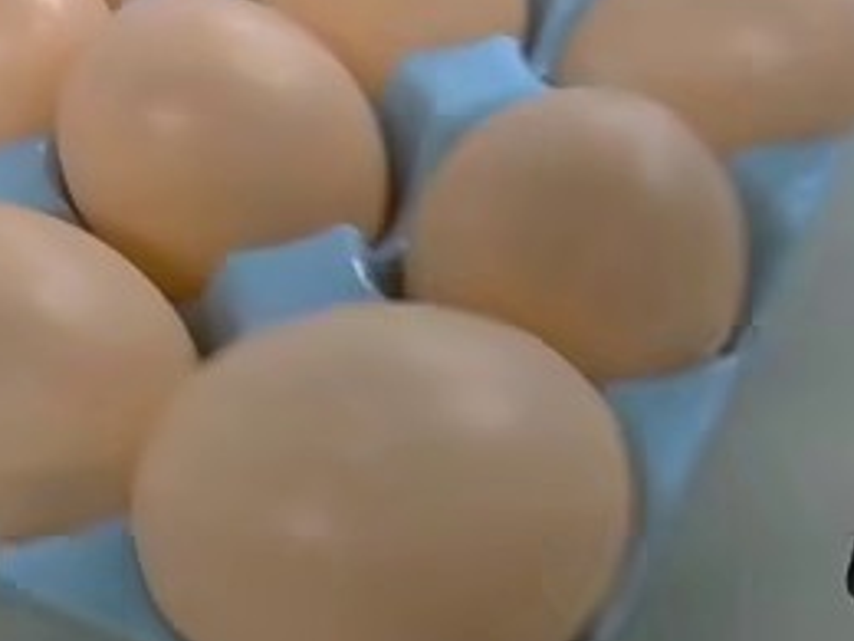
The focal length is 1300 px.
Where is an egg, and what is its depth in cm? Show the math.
Pixel: (379, 517)
Edge pixels: (133, 507), (632, 507)
Span in pixels = 632 - 133 = 499 px
Physical span ≈ 4.8 cm
Distance from the camera = focal length · physical span / span in pixels = 1300 · 4.8 / 499 = 12.5 cm
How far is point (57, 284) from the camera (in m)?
0.139
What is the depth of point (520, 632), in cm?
11.9
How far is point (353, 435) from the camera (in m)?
0.117
